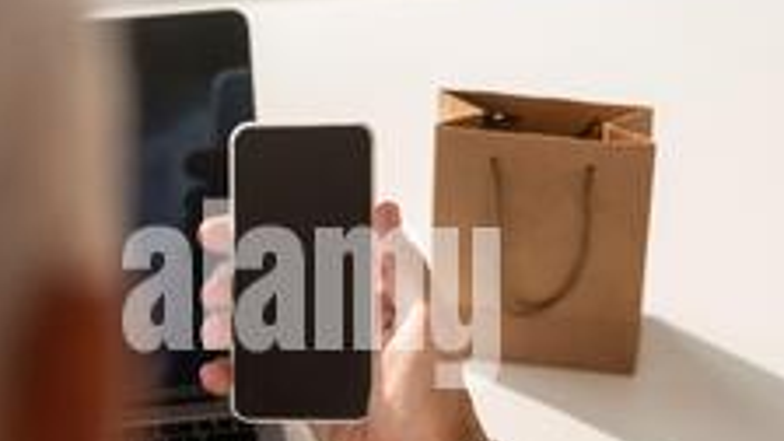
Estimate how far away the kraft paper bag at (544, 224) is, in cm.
121.0
